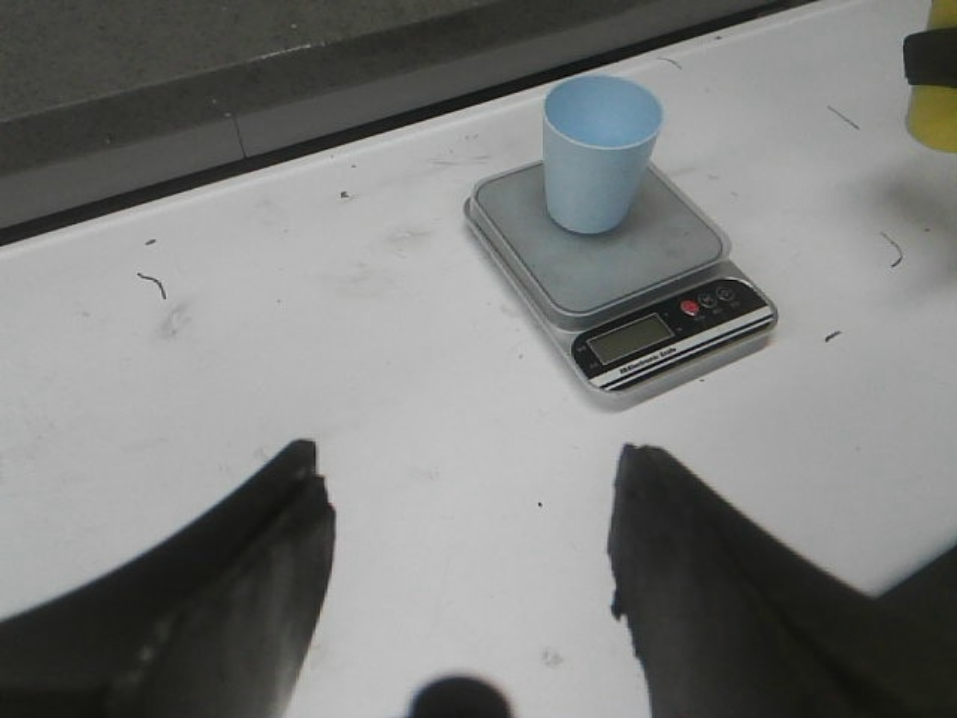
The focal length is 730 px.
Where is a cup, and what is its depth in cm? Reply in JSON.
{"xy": [603, 120], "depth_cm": 49.0}
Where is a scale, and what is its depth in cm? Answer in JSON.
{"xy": [646, 305], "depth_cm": 48.1}
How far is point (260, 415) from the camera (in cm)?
45.2
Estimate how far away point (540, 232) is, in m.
0.504
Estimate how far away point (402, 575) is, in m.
0.390
